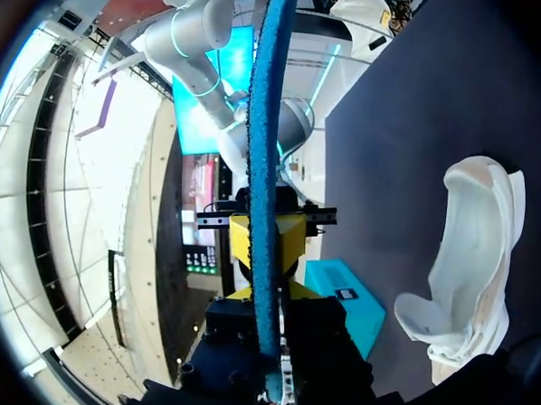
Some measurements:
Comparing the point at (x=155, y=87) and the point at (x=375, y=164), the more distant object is the point at (x=155, y=87).
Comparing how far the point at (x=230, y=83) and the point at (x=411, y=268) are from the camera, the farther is the point at (x=230, y=83).
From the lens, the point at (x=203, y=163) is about 6.25 m away.
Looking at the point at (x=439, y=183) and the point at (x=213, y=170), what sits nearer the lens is the point at (x=439, y=183).
